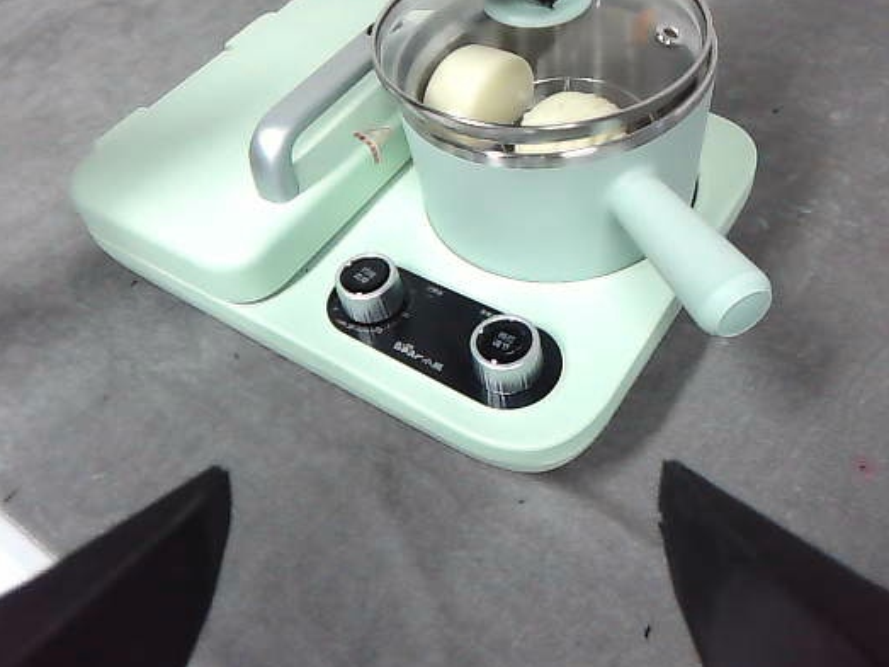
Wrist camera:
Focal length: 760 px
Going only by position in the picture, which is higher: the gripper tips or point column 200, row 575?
the gripper tips

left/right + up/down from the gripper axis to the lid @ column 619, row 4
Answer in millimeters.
89 right and 73 up

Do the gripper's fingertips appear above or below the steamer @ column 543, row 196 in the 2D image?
below

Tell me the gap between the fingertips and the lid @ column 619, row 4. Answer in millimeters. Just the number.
334

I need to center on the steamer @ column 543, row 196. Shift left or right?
right

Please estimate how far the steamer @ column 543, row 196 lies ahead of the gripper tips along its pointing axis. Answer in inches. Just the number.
9.4

